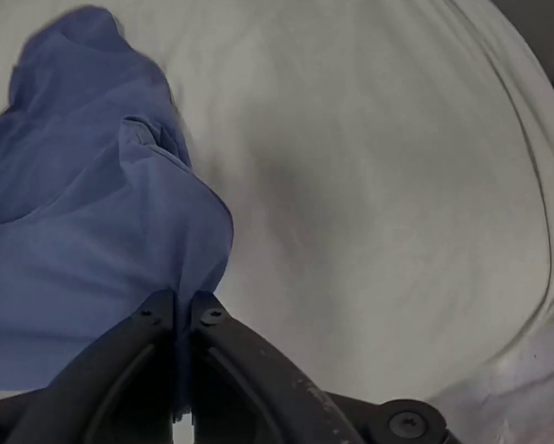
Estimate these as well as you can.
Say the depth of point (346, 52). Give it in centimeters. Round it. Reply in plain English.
The camera sees point (346, 52) at a depth of 30 centimeters.

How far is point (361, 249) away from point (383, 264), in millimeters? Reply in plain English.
Point (361, 249) and point (383, 264) sit about 21 millimeters from each other.

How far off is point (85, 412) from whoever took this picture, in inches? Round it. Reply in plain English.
Measured from the camera, point (85, 412) is 2 inches away.

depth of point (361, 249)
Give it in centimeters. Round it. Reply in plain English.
Point (361, 249) appears at a camera distance of 24 centimeters.

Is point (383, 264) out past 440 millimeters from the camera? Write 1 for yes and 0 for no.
0

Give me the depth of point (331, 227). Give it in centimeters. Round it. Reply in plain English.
The range from the camera to point (331, 227) is 24 centimeters.

